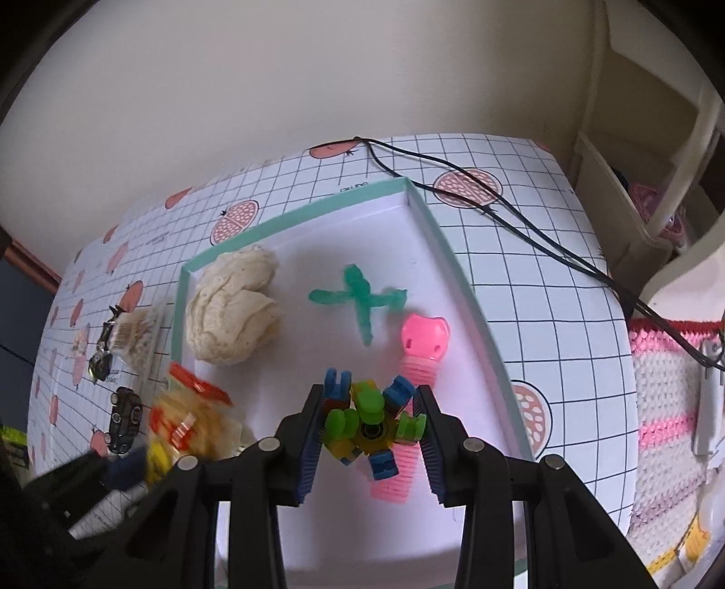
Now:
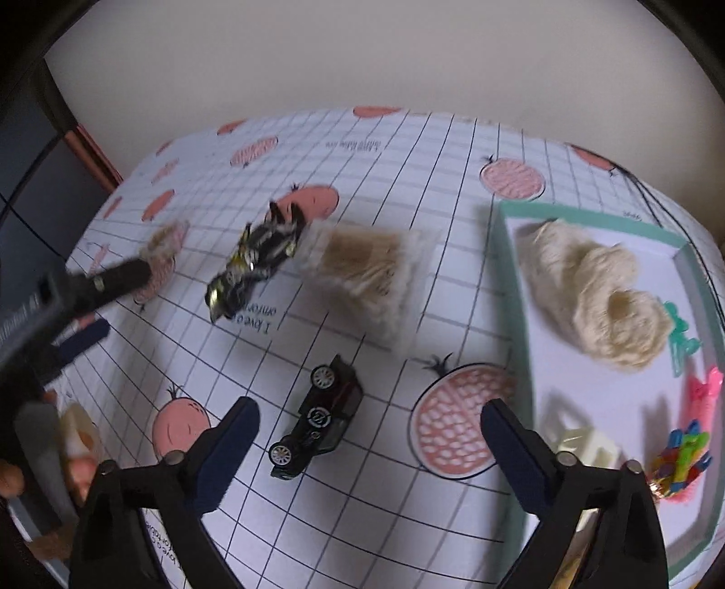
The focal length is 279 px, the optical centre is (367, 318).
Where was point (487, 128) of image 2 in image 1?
[238, 177]
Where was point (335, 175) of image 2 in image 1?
[144, 270]
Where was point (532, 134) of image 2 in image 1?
[273, 160]
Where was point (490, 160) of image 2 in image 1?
[224, 212]
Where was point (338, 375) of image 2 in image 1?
[119, 396]
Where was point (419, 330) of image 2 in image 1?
[160, 363]
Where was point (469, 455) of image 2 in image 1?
hidden
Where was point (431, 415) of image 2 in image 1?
hidden
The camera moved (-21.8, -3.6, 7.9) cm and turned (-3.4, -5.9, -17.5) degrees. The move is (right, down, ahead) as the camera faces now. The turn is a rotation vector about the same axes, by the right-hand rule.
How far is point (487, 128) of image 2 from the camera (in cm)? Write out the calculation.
Match in image 1: (238, 177)
Lens distortion: too large to triangulate
Estimated depth ≈ 24.8 cm
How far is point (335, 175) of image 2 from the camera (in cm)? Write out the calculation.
Match in image 1: (144, 270)
Lens distortion: too large to triangulate
Estimated depth ≈ 24.3 cm
